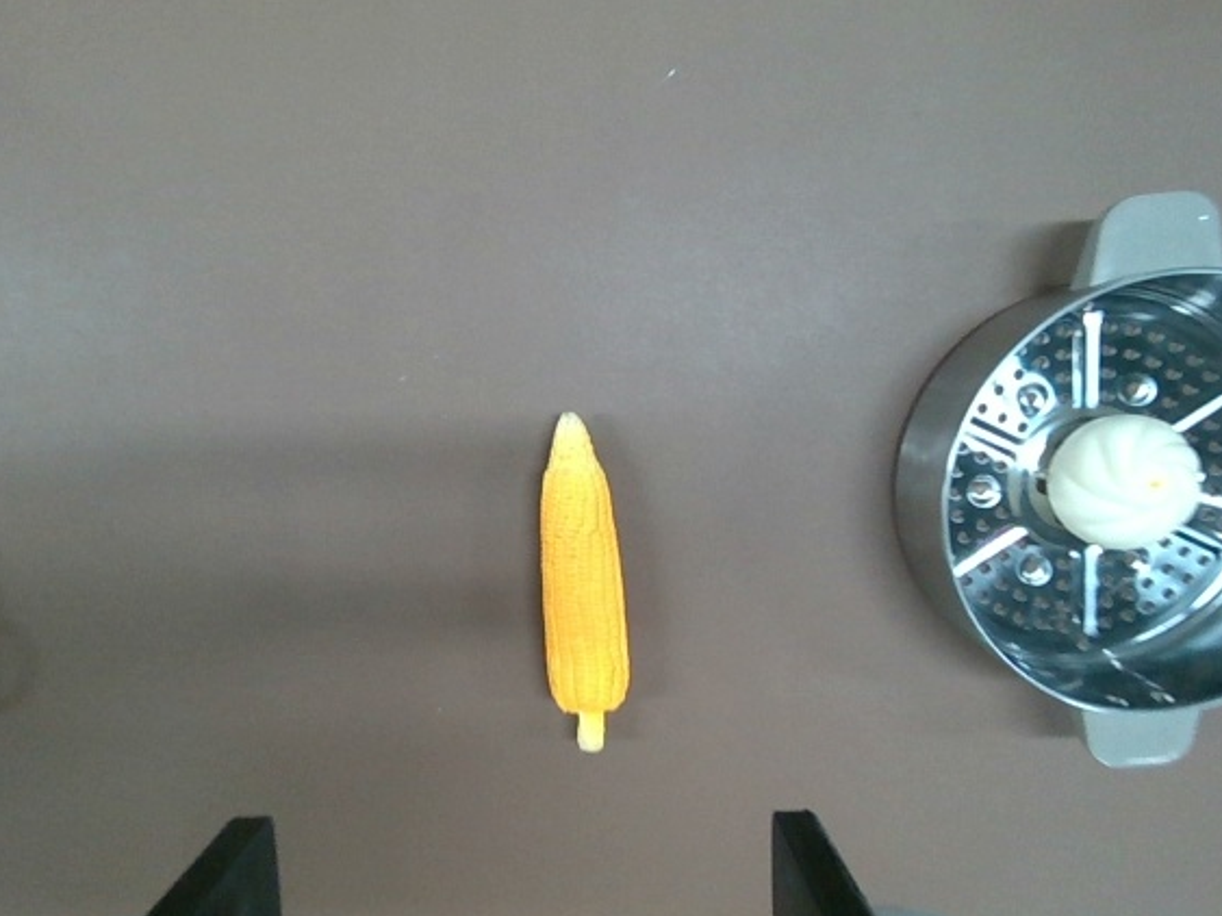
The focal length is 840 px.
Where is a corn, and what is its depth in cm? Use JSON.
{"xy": [580, 554], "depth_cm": 48.9}
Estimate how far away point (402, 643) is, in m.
0.538
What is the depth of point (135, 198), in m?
0.490
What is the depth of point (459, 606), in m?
0.532
